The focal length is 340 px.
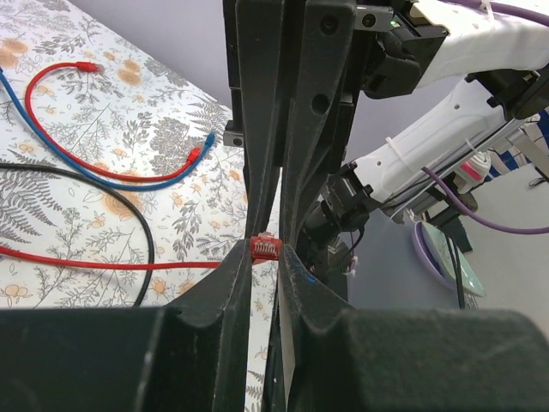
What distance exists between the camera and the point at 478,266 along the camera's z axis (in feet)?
7.66

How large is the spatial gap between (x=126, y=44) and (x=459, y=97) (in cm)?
58.5

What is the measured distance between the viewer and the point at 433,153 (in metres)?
0.45

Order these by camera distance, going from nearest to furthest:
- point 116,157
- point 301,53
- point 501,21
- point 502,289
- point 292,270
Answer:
point 292,270 → point 301,53 → point 501,21 → point 116,157 → point 502,289

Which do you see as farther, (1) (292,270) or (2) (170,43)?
(2) (170,43)

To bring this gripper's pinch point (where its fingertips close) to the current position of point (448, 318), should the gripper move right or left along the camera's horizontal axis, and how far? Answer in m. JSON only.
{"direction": "right", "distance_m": 0.019}

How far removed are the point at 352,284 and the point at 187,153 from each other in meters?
0.36

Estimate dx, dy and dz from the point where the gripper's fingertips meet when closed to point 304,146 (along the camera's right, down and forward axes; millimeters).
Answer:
(18, -47, 8)

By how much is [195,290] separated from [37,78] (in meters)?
0.50

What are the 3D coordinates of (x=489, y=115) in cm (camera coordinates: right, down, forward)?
(27.2, -11.5, 40.9)

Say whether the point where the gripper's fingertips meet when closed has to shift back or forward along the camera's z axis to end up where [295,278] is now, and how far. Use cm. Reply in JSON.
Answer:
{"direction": "back", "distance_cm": 5.1}

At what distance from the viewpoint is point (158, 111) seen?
1.868 ft

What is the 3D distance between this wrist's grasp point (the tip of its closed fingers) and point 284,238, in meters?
0.01

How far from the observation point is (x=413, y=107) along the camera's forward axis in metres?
0.72

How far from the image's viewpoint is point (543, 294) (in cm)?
197.4

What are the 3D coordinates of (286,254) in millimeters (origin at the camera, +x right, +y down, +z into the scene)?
(7, 17, 123)

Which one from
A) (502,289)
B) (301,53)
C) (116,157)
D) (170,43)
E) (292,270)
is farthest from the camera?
(502,289)

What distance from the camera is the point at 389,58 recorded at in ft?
0.77

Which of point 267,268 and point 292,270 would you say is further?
point 267,268

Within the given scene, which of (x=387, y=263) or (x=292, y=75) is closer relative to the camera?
(x=292, y=75)

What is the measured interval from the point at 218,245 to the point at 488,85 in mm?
398

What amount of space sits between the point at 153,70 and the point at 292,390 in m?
0.68

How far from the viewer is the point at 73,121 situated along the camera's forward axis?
45.0 cm

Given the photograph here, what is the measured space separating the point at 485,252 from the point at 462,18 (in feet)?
8.29

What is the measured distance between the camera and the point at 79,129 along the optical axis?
448mm

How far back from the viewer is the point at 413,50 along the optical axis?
0.26 metres

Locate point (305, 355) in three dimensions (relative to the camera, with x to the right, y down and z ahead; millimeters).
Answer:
(6, 23, 52)
